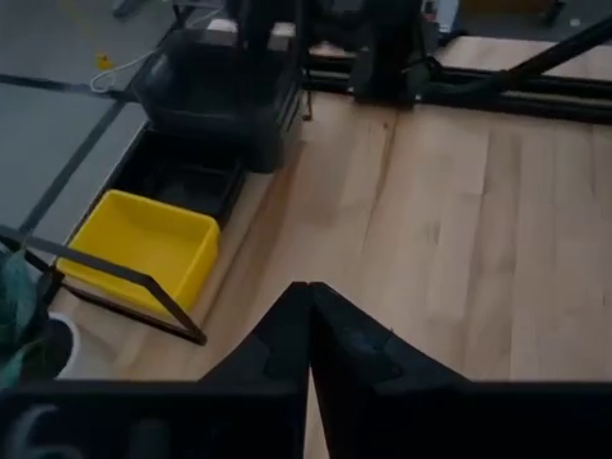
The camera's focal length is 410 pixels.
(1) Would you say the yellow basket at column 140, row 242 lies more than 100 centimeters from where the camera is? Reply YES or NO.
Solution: NO
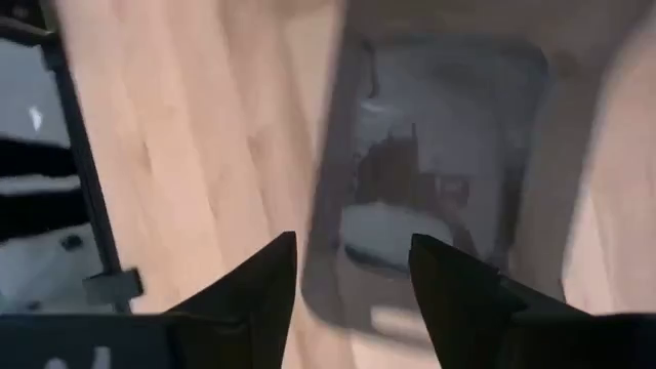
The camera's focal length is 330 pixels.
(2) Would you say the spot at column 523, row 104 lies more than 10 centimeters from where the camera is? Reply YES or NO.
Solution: YES
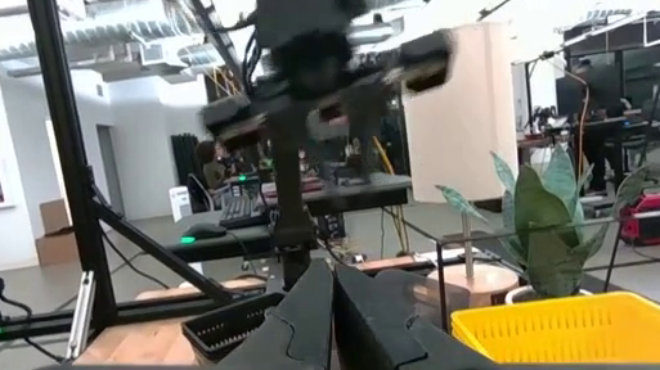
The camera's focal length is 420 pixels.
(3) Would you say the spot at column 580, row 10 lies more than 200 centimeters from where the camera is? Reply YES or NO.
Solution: YES
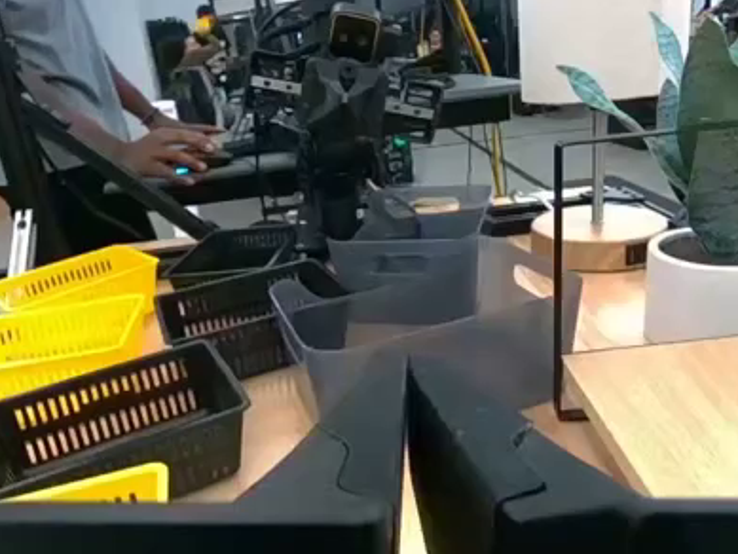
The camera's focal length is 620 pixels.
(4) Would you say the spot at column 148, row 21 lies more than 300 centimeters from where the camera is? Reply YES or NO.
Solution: YES
